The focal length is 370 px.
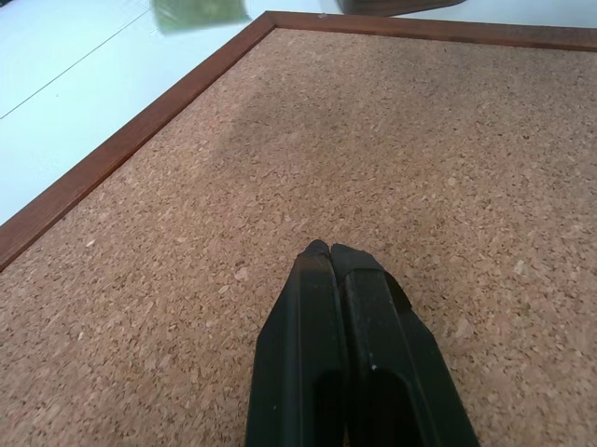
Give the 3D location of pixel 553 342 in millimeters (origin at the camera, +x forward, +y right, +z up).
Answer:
(84, 59, -27)

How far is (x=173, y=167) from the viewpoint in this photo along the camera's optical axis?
14.6 centimetres

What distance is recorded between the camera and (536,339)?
85 millimetres

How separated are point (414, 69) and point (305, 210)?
0.098 meters

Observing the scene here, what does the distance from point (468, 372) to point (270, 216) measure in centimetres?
7.2

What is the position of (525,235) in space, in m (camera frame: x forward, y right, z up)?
(0.104, 0.065, -0.002)

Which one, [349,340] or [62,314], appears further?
[62,314]

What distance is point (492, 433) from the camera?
7.4 cm

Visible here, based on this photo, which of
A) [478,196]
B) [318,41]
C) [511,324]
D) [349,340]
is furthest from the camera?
[318,41]

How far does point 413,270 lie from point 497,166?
0.052m

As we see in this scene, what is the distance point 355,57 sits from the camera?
7.22 inches

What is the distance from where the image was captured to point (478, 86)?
6.04 inches

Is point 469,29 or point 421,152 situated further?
point 469,29

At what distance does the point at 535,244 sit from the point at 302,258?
6.6 cm

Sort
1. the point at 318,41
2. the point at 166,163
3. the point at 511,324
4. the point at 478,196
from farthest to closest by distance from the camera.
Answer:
the point at 318,41
the point at 166,163
the point at 478,196
the point at 511,324

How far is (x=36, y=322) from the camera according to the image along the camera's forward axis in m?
0.107

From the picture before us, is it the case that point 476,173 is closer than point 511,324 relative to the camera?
No

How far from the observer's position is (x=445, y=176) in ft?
0.402

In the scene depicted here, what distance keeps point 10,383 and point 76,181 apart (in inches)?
3.12

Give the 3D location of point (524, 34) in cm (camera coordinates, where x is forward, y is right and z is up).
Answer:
(17.1, 10.7, 9.2)

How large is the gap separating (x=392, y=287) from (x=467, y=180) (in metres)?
0.062

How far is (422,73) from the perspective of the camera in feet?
0.544

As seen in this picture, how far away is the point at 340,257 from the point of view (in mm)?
91
